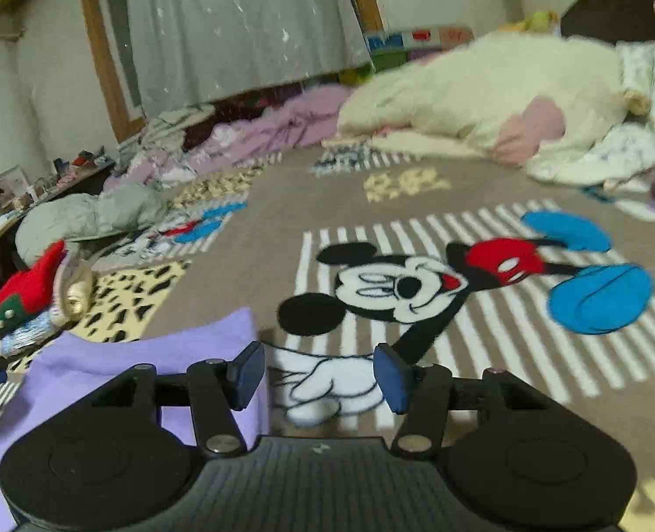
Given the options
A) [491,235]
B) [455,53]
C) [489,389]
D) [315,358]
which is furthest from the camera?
[455,53]

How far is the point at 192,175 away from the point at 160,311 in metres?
0.881

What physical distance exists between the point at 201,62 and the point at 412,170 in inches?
50.49

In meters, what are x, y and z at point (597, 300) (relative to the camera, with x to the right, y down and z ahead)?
(0.227, 0.027, 0.204)

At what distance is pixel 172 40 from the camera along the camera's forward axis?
3.839ft

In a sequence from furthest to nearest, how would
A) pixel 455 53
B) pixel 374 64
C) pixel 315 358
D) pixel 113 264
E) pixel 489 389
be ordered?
pixel 374 64 → pixel 455 53 → pixel 113 264 → pixel 315 358 → pixel 489 389

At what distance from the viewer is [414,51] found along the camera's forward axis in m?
1.224

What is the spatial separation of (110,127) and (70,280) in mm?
1604

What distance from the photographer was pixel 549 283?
23.9 centimetres

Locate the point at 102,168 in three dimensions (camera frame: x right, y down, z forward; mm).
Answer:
(-1289, -570, 1493)

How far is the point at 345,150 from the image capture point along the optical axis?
0.858 meters

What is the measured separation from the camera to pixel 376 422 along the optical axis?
0.600 feet

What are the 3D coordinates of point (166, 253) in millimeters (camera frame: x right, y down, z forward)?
(-277, -23, 515)

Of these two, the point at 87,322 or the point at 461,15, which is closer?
the point at 87,322

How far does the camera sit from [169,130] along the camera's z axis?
4.001 feet

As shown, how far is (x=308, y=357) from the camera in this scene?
24.5 cm

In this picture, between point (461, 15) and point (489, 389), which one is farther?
point (461, 15)

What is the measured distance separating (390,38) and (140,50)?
1246 mm

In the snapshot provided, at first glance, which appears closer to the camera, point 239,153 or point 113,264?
point 113,264

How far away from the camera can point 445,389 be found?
0.261 ft

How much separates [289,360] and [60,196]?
1.697 m

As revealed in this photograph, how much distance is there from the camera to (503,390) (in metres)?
0.077

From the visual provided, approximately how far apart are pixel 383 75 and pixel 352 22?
0.603m
